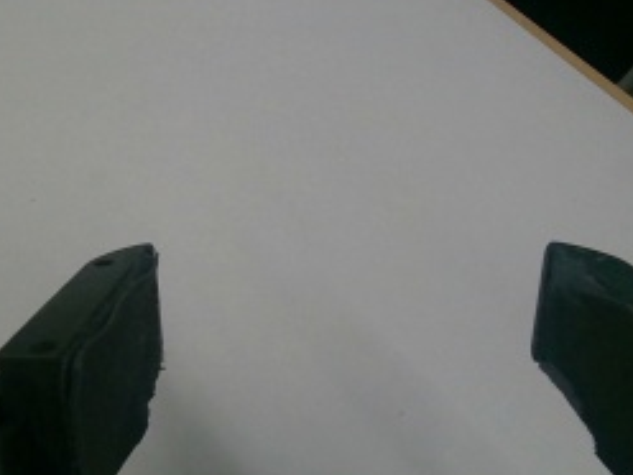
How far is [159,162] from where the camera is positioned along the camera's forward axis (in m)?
0.18

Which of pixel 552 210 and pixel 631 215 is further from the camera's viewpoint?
pixel 631 215

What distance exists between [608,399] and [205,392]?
93mm

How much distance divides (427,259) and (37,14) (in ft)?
0.58

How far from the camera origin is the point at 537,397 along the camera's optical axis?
184 mm

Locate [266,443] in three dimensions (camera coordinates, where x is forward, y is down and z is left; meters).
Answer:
(0.137, 0.051, 0.013)

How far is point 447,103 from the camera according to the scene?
0.958 feet

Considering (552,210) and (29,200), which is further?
(552,210)

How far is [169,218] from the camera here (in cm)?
17.1

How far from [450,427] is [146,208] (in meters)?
0.11

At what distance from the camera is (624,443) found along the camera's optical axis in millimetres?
79

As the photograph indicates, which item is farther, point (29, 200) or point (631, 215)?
point (631, 215)

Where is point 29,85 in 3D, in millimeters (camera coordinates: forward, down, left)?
(184, -51, 97)

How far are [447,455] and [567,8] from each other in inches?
73.88

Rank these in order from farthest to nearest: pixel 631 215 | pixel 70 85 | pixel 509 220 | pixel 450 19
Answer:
pixel 450 19 → pixel 631 215 → pixel 509 220 → pixel 70 85

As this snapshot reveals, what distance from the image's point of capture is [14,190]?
0.15 m

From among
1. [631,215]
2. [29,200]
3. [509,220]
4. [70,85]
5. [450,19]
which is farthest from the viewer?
[450,19]

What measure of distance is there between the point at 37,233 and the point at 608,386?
5.49 inches

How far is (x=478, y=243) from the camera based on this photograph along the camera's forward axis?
22.5cm

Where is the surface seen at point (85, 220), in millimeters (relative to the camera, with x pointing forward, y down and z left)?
(159, -5, 67)

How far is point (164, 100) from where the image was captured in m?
0.21

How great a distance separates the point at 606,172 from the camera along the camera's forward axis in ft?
1.03

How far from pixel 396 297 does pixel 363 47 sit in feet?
0.54
